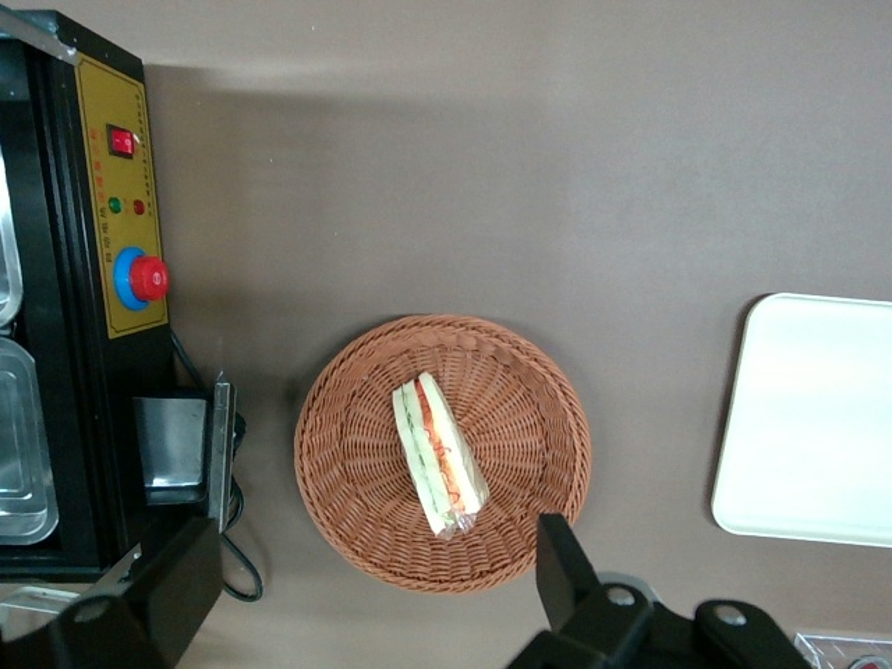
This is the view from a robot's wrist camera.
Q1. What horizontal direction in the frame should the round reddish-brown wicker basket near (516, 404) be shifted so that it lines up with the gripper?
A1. left

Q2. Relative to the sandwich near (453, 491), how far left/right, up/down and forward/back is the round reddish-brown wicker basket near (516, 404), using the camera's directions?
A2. right: 66 millimetres / up: 65 millimetres / forward: 89 millimetres

